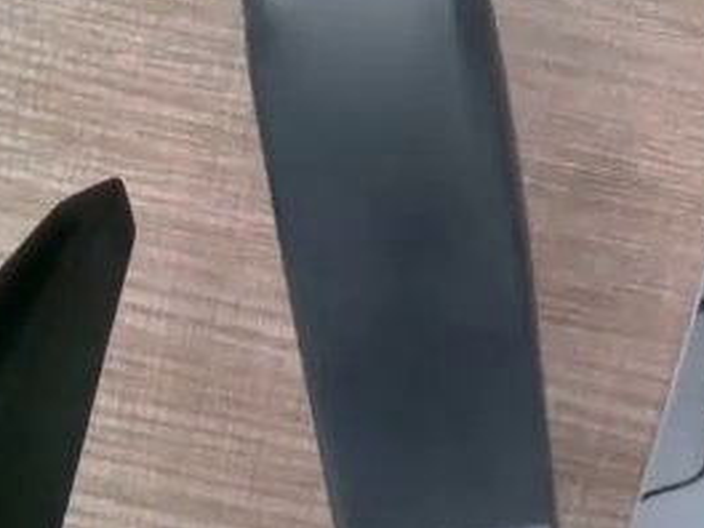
Q1. How far is point (521,1) away from the dark bottle seen at (401,252)? (Unit: centimeters) Reply in plain English.
A1. 7.8 cm

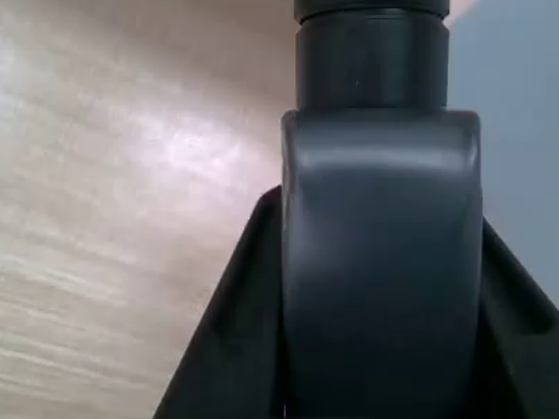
Q2. How far is point (95,378) away from point (255,182)? (Unit: centimeters) Reply in plain English.
A2. 15.9 cm

